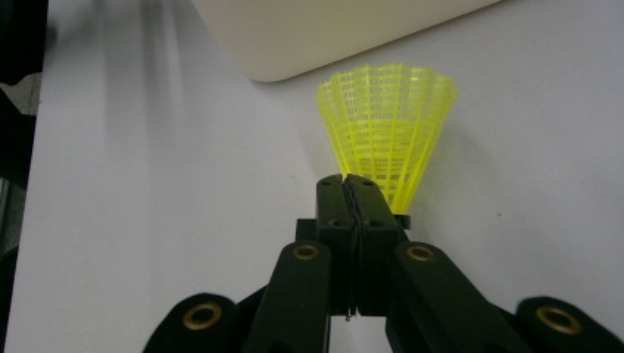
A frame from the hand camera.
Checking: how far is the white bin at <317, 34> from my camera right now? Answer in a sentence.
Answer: I'd estimate 7.0 in.
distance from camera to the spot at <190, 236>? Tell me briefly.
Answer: Somewhere near 6.9 in.
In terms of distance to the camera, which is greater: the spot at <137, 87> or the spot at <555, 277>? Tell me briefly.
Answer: the spot at <137, 87>
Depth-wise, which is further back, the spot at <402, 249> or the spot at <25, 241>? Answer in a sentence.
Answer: It's the spot at <25, 241>.
